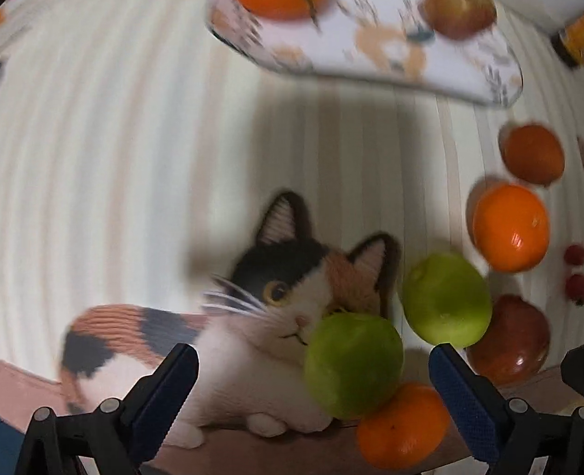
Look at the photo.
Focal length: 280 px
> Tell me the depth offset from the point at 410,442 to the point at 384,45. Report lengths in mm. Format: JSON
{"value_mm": 67}
